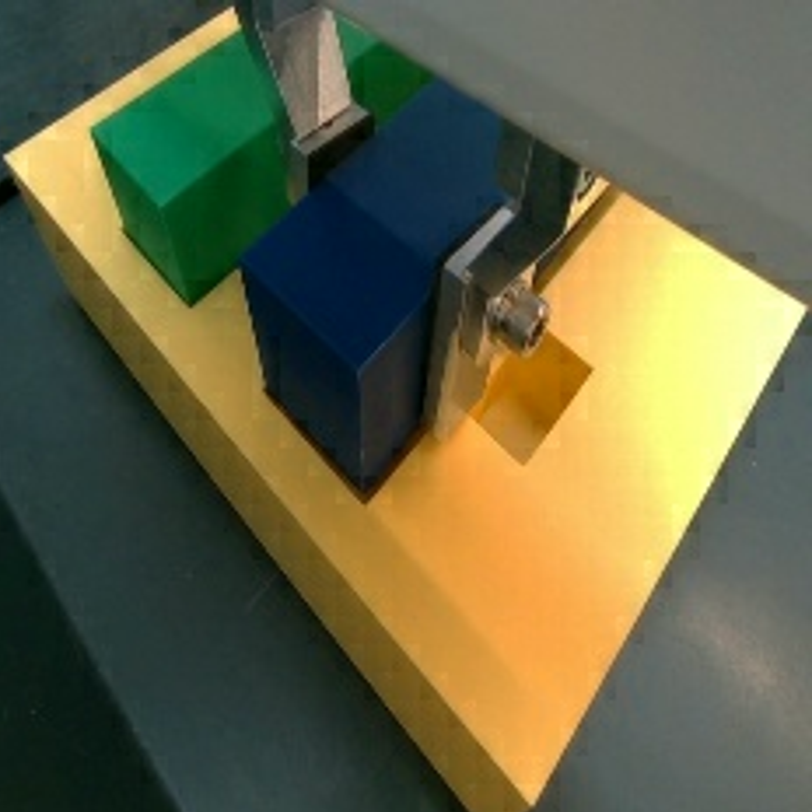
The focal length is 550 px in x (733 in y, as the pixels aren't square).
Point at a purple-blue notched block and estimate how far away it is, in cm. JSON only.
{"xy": [341, 292], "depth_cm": 11.3}
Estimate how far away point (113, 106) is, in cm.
20.9
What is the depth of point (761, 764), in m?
0.155
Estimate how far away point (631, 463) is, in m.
0.136
